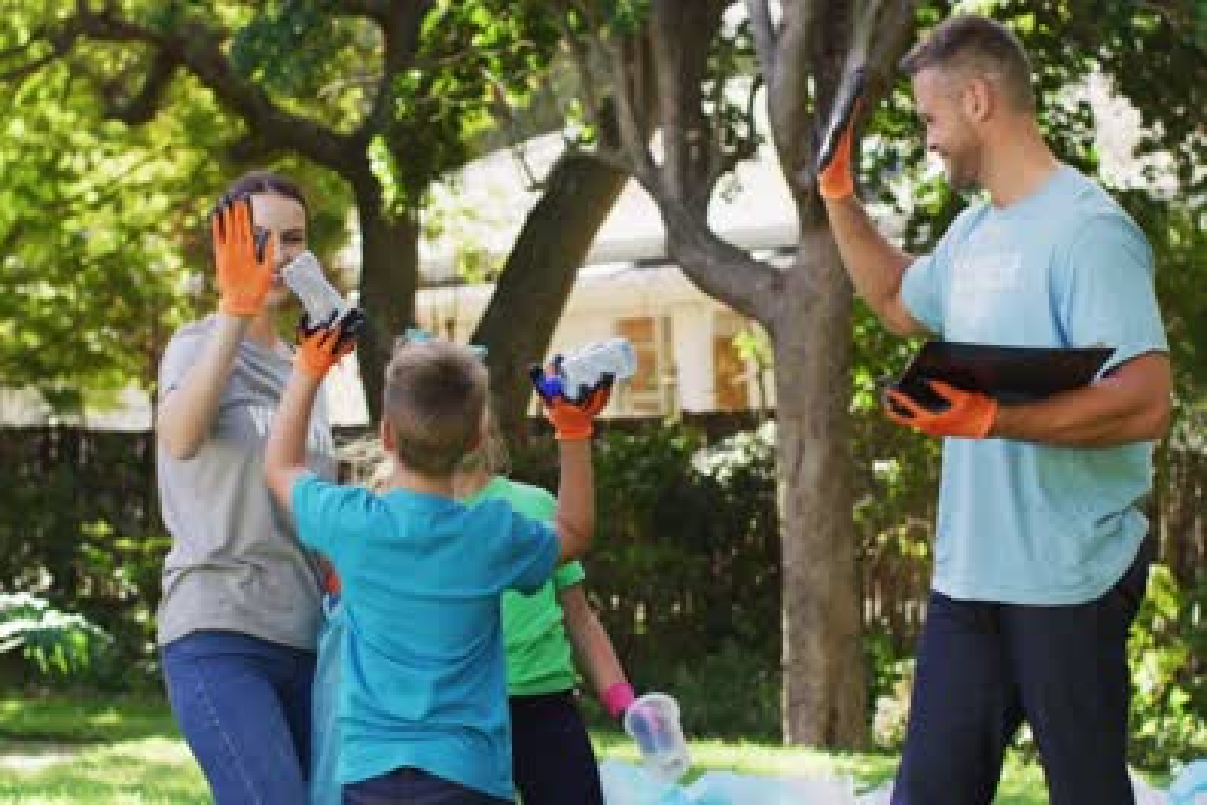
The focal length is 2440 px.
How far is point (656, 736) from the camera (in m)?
5.338
